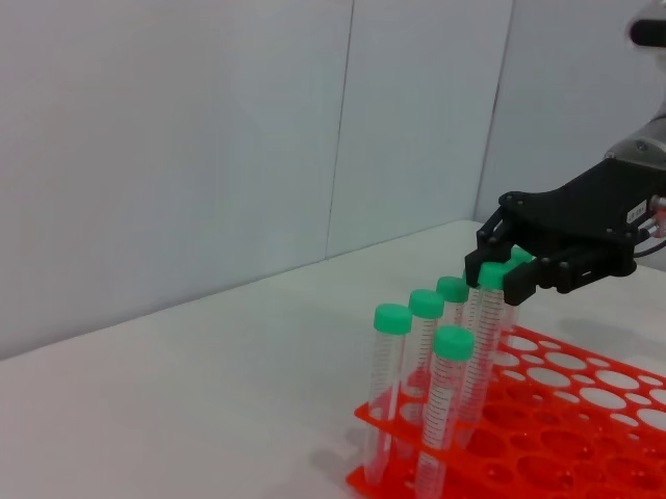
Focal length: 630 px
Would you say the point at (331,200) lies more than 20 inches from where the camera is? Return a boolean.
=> true
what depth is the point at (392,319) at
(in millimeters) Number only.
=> 342
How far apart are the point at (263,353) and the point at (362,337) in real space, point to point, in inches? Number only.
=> 3.9
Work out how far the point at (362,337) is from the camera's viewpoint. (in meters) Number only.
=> 0.579
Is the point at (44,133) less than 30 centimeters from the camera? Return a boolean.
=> false
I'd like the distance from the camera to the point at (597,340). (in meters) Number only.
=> 0.632
